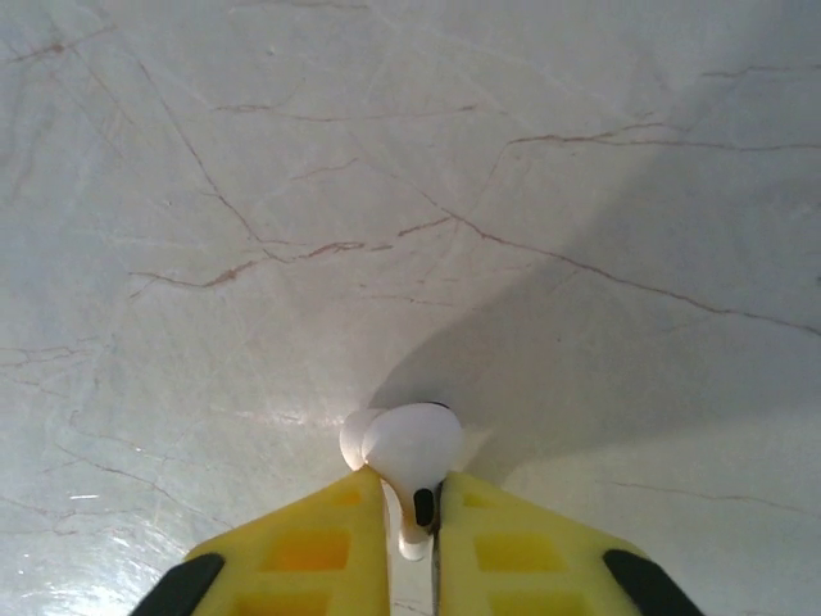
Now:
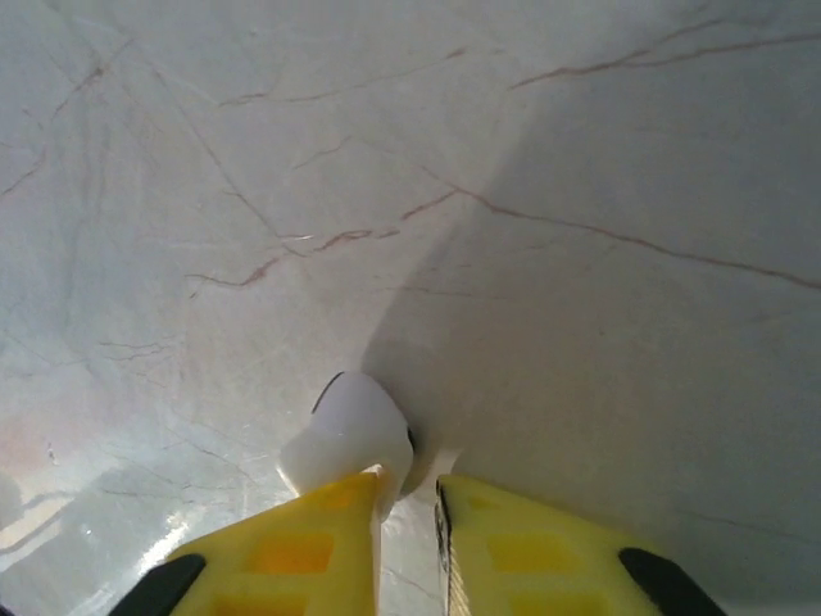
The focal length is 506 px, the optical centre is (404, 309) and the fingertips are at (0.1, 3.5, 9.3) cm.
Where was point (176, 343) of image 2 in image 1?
[97, 346]
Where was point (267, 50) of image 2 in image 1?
[282, 70]
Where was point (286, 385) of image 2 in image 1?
[239, 390]
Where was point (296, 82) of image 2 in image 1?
[309, 103]
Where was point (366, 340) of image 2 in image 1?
[340, 345]
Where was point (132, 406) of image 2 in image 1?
[6, 422]
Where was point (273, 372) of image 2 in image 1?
[225, 377]
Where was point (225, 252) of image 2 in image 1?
[189, 251]
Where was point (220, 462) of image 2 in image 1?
[128, 481]
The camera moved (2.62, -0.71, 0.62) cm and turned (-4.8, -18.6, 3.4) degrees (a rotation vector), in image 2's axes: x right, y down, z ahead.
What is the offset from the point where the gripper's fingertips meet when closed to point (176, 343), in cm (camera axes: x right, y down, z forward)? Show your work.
Same point in image 1: (97, 346)
Lens distortion: small
Corrected for the turn = (97, 346) rotated by (4.8, 18.6, -3.4) degrees = (292, 313)
Disparity in x = 292 - 176 = 116 px
Pixels from centre = 292 - 404 = -112 px
Depth = (focal length · move right - pixels from centre · move ahead) / disparity = (506 · 2.62 - (-112) · 0.62) / 116 = (1325.72 - (-69.44)) / 116 = 1395.16 / 116 = 12.0 cm
Right of the camera = (x - centre x) · depth / focal length = (176 - 404) · 12.0 / 506 = -5.4 cm
Down from the camera = (y - centre y) · depth / focal length = (343 - 309) · 12.0 / 506 = 0.8 cm
From the fingertips = (right, down, depth) - fingertips = (-5.4, 0.8, 12.0) - (0.1, 3.5, 9.3) = (-5.5, -2.7, 2.7) cm
Would closing now pinch that exact spot? no
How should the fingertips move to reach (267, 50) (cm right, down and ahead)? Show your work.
Same point in image 1: (282, 70)
Lens distortion: small
Corrected for the turn = (282, 70) rotated by (4.8, 18.6, -3.4) degrees = (432, 27)
Disparity in x = 432 - 267 = 165 px
Pixels from centre = 432 - 404 = 28 px
Depth = (focal length · move right - pixels from centre · move ahead) / disparity = (506 · 2.62 - 28 · 0.62) / 165 = (1325.72 - 17.36) / 165 = 1308.36 / 165 = 7.9 cm
Right of the camera = (x - centre x) · depth / focal length = (267 - 404) · 7.9 / 506 = -2.1 cm
Down from the camera = (y - centre y) · depth / focal length = (50 - 309) · 7.9 / 506 = -4.0 cm
From the fingertips = (right, down, depth) - fingertips = (-2.1, -4.0, 7.9) - (0.1, 3.5, 9.3) = (-2.2, -7.5, -1.4) cm
Would closing now pinch that exact spot? no
